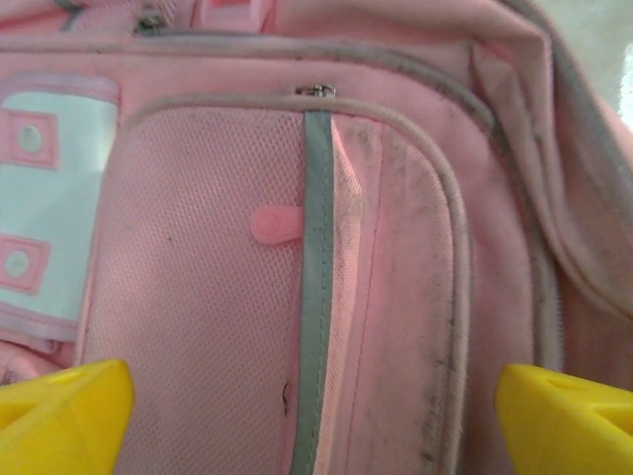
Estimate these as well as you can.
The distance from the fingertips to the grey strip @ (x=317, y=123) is 8.1 centimetres.
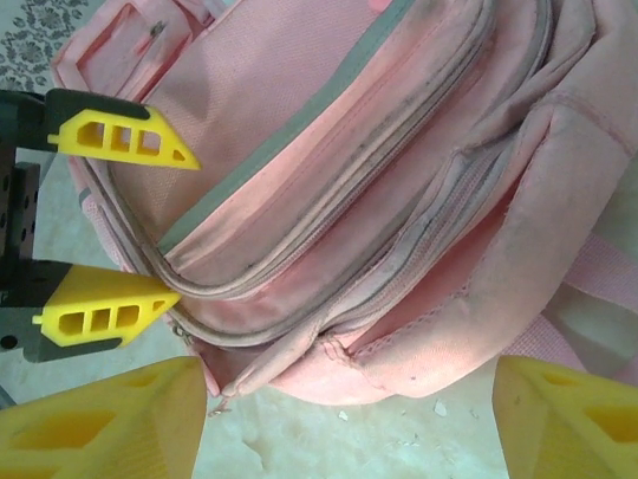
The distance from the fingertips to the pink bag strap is 14.8 centimetres.
